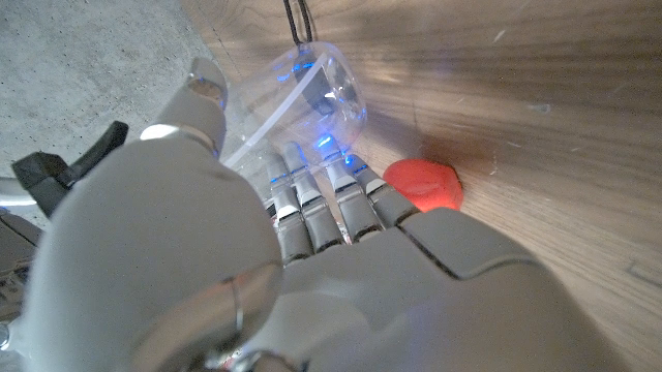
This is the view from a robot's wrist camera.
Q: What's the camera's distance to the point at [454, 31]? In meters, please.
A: Around 0.114 meters.
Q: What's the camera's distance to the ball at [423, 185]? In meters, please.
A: Around 0.165 meters.
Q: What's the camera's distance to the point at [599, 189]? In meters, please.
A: Around 0.106 meters.
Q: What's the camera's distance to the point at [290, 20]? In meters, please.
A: Around 0.207 meters.
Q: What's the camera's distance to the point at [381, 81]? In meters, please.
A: Around 0.178 meters.
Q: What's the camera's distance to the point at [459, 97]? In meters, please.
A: Around 0.134 meters.
